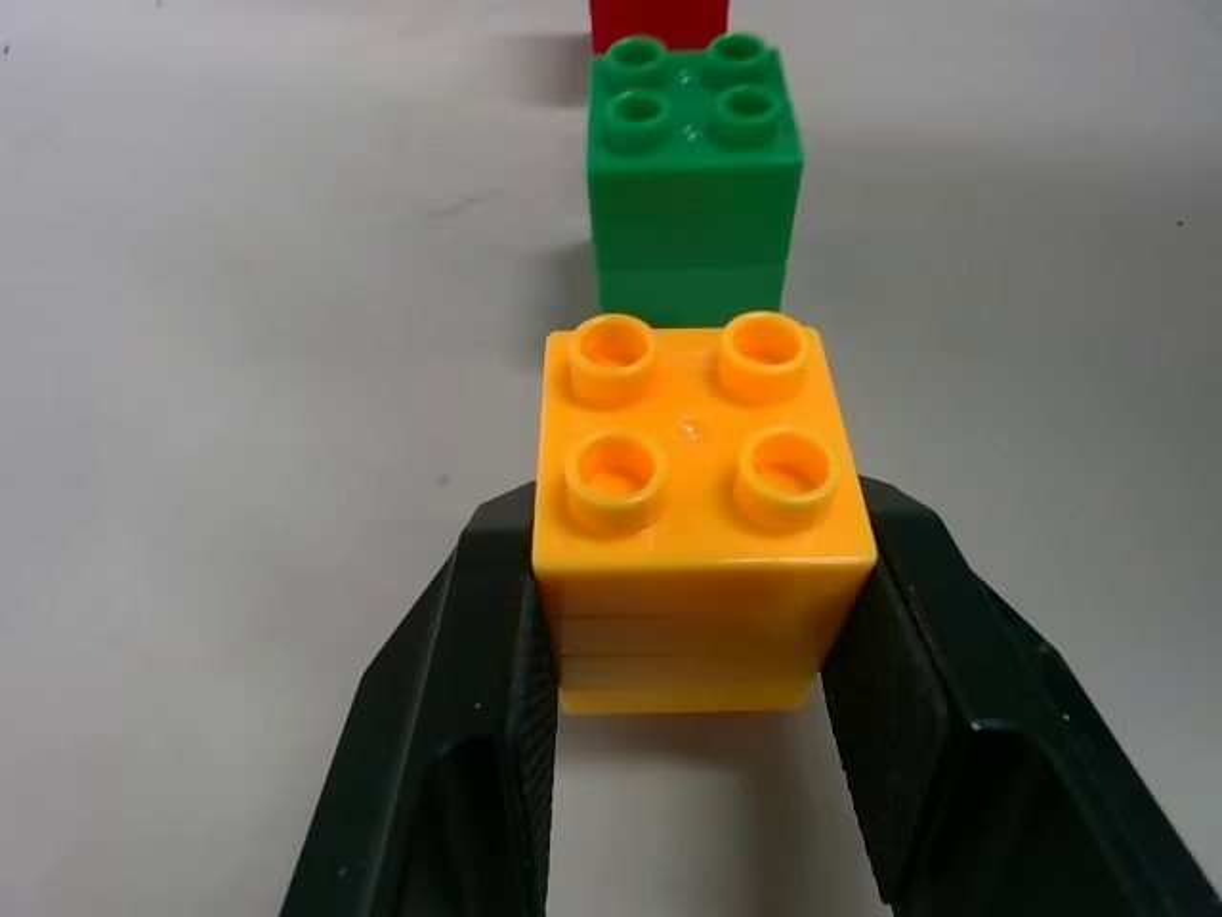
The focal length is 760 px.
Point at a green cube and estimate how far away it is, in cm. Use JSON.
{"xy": [692, 180], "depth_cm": 11.4}
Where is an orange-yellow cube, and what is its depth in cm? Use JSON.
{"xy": [695, 509], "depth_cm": 7.3}
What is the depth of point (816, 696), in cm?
9.6
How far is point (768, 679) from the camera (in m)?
0.089
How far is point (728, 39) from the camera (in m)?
0.125
